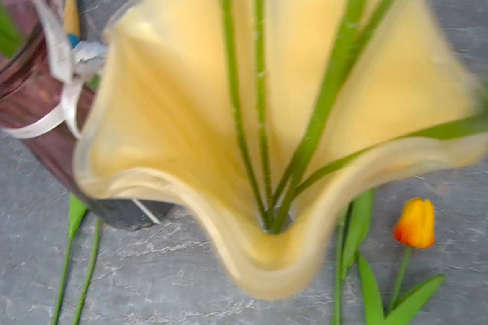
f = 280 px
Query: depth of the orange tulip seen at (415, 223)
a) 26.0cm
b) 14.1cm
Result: a
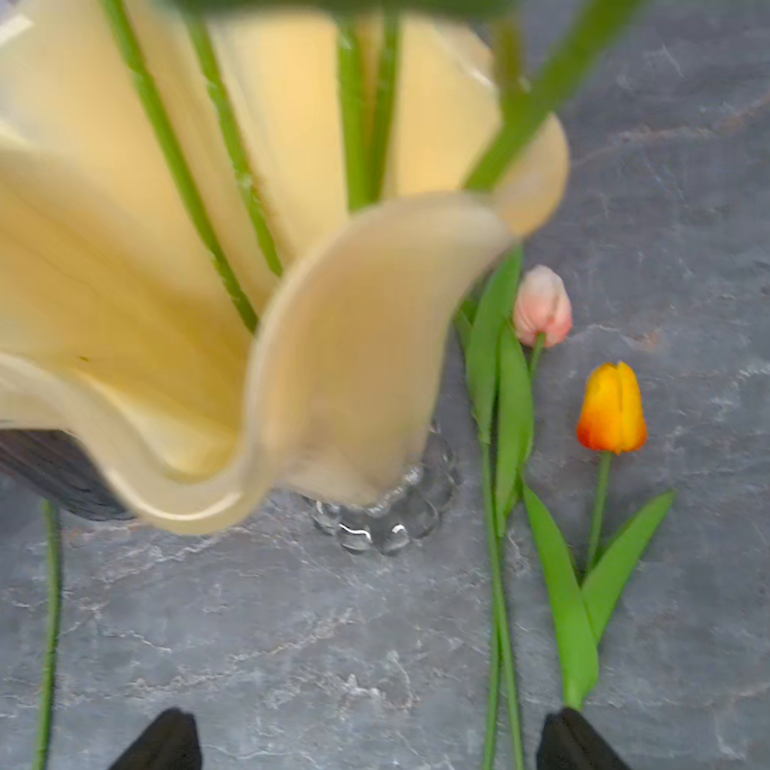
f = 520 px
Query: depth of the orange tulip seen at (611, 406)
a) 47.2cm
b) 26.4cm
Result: b
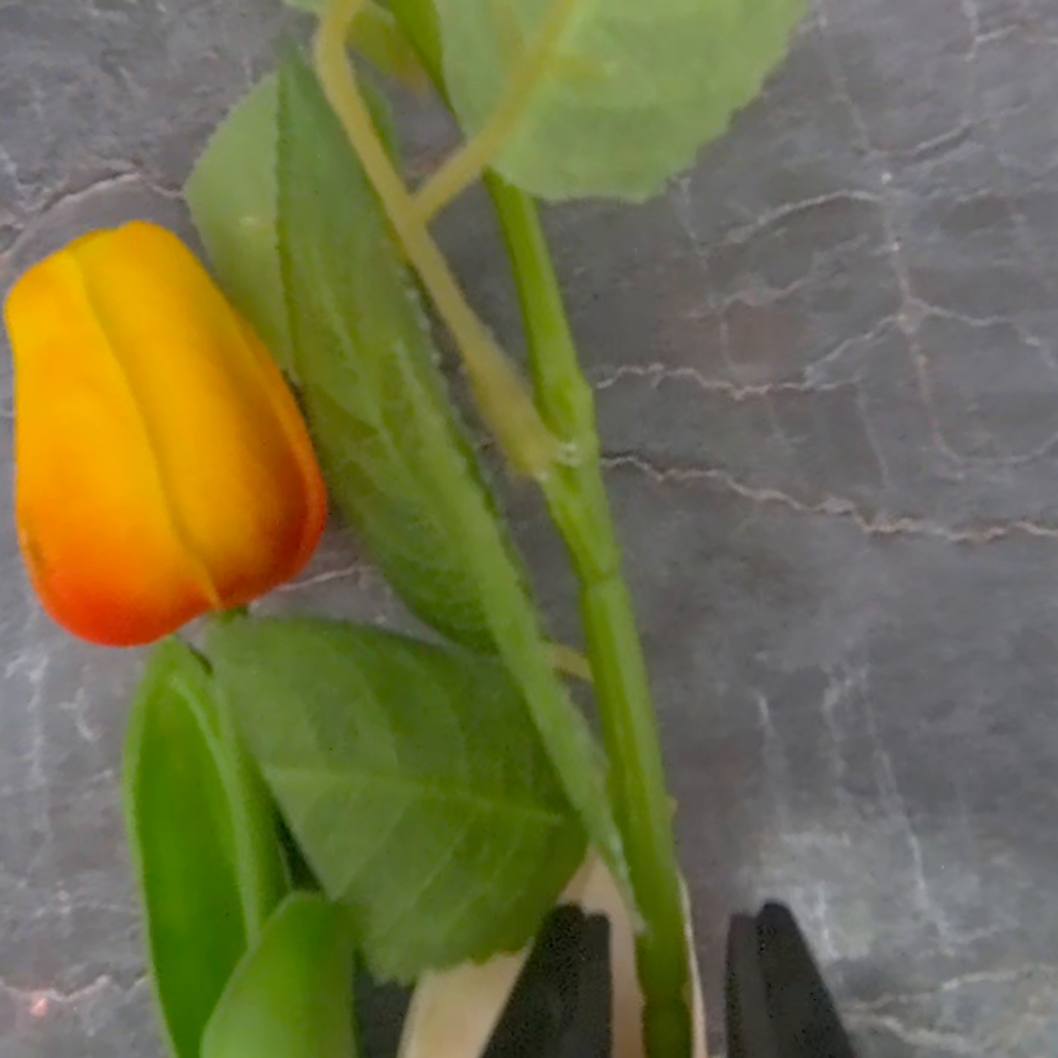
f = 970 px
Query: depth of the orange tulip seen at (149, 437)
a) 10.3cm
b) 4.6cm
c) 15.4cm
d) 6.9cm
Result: a
